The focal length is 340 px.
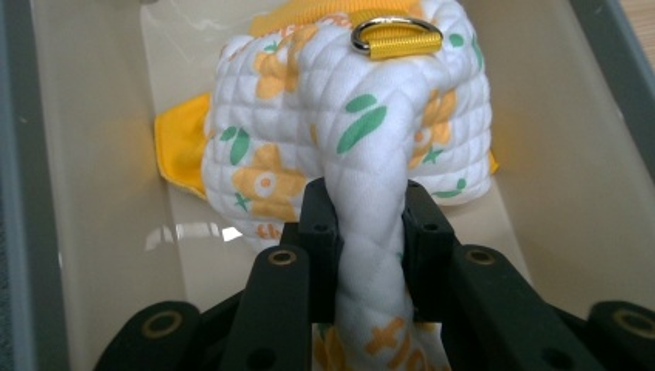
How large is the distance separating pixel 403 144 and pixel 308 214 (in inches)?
1.10

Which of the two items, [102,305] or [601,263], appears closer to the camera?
[102,305]

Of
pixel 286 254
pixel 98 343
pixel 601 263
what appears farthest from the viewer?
pixel 601 263

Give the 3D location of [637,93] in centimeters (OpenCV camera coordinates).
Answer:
(10.4, -3.1, 11.2)

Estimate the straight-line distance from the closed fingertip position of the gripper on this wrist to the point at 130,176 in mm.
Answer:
86

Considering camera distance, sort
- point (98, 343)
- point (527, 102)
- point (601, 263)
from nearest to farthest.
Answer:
point (98, 343) < point (601, 263) < point (527, 102)

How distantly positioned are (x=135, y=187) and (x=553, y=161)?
0.177 m

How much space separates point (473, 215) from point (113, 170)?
16.8 centimetres

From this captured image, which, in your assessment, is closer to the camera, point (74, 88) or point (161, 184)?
point (74, 88)

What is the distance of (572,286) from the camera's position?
151mm

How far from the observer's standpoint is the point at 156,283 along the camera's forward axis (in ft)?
0.414

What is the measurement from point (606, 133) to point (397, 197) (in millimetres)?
102

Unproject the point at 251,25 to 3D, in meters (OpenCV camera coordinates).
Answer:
(-0.043, -0.090, 0.187)

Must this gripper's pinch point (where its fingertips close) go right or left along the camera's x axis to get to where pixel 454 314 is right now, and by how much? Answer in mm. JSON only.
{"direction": "right", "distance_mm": 18}

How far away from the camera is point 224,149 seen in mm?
113

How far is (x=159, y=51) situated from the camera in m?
0.190

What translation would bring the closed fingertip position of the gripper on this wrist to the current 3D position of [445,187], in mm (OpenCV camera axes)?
(31, -7, 1)

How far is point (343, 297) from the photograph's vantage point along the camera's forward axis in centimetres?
7.7

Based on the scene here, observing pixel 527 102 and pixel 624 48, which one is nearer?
pixel 624 48

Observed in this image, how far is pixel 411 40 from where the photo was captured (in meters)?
0.079

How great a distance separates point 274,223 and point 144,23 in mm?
155

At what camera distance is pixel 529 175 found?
16.4 cm

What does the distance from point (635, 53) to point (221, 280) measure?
18.9 cm

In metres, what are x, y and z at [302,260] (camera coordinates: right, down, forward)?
(-0.005, 0.015, 0.069)

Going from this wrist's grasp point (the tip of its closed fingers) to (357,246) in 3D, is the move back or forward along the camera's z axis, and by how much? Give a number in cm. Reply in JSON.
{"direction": "back", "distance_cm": 3.7}

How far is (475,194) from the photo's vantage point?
0.128m

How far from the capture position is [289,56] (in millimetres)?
97
